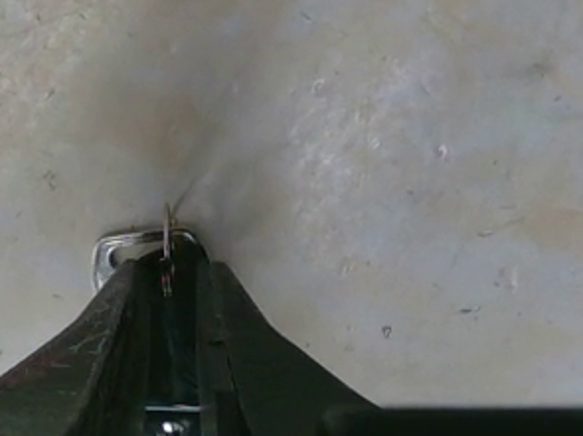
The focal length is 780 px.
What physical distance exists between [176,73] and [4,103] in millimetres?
33

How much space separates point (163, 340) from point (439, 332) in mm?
58

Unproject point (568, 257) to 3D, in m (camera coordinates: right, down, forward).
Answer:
(0.056, 0.008, 0.167)

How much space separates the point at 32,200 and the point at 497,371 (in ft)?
0.343

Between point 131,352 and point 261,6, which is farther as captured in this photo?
point 261,6

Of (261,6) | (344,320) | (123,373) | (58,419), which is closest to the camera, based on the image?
(58,419)

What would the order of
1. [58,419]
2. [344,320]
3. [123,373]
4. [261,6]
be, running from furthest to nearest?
[344,320] > [261,6] > [123,373] > [58,419]

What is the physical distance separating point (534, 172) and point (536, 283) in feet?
0.079

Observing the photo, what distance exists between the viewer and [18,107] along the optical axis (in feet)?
0.467

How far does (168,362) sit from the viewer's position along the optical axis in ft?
0.525

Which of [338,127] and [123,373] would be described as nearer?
[123,373]

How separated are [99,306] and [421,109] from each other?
0.074m

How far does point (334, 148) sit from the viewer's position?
0.501 feet

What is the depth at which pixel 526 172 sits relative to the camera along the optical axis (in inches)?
6.26

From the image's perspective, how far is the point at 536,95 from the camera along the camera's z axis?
0.154m

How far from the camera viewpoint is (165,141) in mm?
148

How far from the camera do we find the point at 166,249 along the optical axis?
15.5 cm

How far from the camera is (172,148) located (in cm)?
14.9

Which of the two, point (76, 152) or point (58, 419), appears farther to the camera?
point (76, 152)

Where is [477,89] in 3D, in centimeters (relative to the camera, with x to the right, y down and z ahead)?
(3.5, -2.5, 15.2)

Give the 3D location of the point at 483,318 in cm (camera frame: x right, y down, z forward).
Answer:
(4.0, 2.1, 17.0)

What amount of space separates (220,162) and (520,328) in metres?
0.073

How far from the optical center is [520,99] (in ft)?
0.504
